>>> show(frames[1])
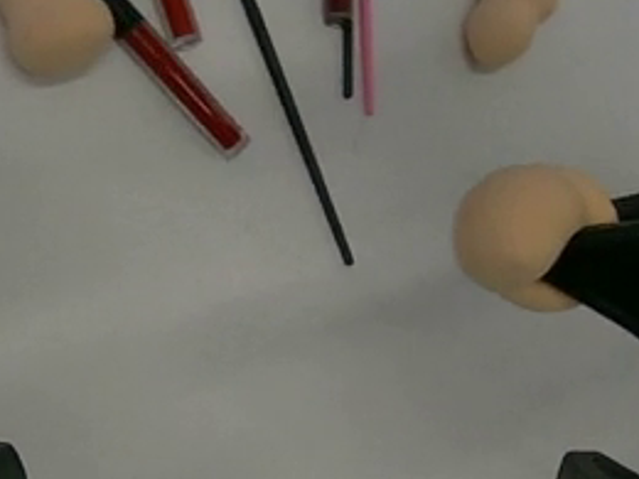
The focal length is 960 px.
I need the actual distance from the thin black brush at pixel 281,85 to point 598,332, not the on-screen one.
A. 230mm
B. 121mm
A

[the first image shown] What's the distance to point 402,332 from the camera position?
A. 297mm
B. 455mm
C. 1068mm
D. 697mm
B

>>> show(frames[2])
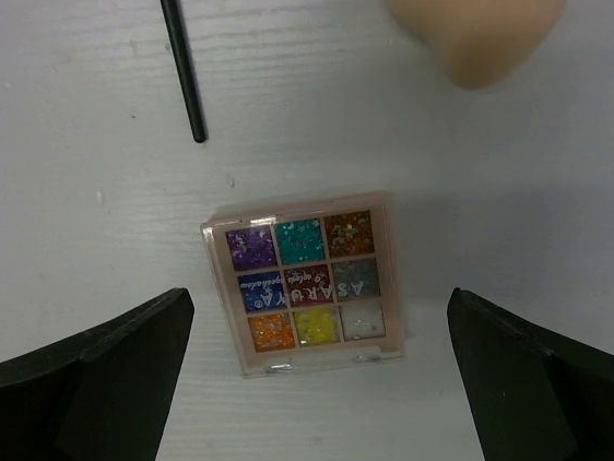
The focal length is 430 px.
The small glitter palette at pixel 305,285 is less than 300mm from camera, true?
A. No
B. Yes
B

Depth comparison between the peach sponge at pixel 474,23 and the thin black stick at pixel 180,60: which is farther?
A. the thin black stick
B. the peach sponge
A

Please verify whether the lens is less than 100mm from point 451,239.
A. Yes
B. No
B

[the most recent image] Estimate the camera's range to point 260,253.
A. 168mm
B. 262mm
A

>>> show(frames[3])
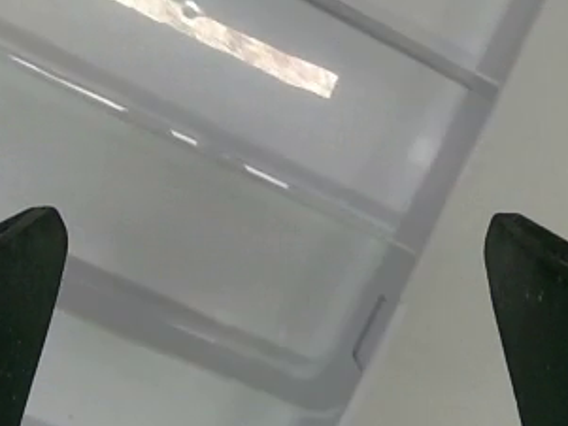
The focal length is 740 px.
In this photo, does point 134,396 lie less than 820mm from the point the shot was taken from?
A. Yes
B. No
A

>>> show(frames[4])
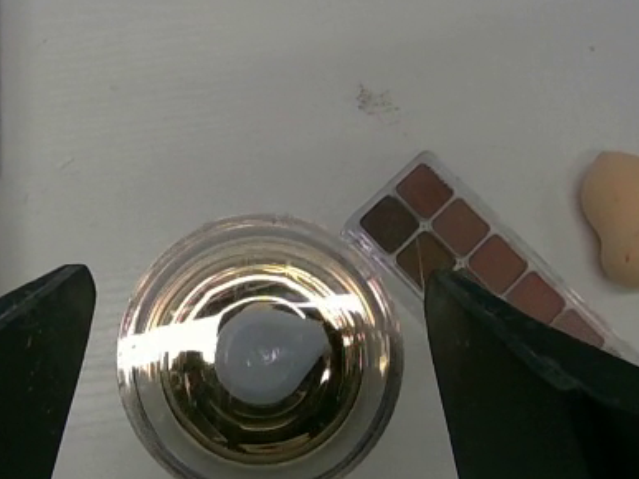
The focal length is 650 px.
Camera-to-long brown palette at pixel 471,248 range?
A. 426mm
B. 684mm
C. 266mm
C

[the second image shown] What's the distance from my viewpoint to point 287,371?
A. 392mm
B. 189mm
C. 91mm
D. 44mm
B

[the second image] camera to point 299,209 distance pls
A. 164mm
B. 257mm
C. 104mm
A

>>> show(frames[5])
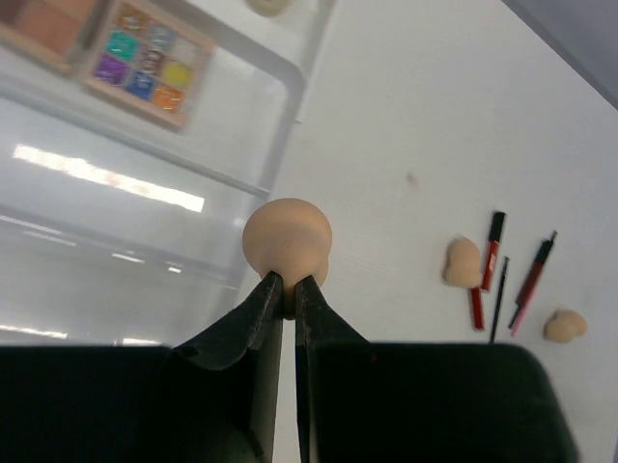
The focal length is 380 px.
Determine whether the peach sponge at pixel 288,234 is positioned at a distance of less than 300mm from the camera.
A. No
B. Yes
B

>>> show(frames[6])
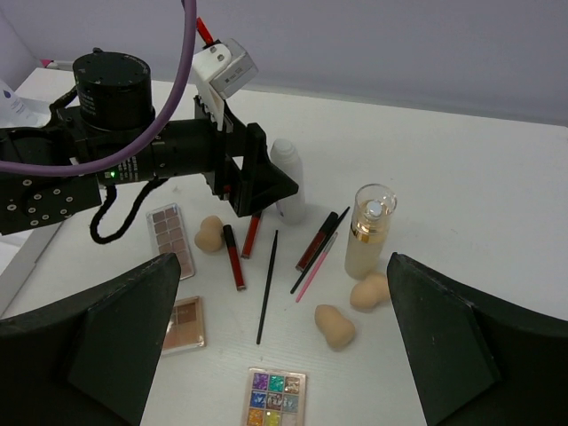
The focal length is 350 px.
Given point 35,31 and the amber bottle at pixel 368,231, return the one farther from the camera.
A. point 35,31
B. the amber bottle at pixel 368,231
A

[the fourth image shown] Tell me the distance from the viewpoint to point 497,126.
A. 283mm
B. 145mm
A

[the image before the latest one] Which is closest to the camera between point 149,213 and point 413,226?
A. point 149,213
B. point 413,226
A

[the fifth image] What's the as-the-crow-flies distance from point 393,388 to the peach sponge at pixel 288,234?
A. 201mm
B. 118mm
B

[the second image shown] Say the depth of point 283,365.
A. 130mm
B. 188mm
B

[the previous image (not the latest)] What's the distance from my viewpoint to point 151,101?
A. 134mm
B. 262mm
B

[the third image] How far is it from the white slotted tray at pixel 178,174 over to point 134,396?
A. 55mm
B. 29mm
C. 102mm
C

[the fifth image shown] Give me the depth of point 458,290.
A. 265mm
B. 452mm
B

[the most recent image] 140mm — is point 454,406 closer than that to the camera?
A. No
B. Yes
B

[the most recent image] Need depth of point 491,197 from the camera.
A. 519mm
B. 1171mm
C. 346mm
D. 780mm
A

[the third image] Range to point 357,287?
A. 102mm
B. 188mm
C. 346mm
C

